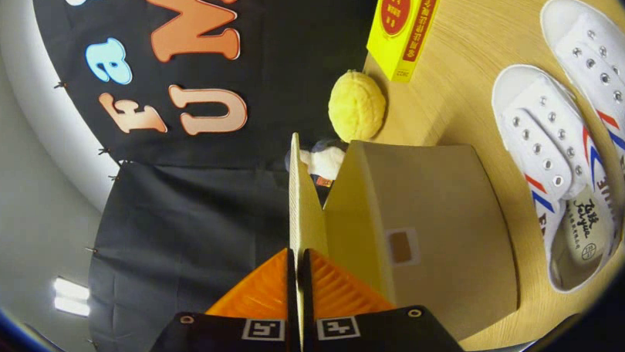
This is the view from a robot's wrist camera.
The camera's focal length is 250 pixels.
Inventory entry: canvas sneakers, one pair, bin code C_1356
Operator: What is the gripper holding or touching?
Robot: The flap of an open box
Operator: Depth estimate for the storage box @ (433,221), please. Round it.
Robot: 7 inches
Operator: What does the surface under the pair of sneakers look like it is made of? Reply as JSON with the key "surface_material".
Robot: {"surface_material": "wood"}
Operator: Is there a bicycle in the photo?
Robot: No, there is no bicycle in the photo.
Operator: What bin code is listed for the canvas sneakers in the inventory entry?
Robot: C_1356
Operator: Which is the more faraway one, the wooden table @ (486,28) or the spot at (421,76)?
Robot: The spot at (421,76)
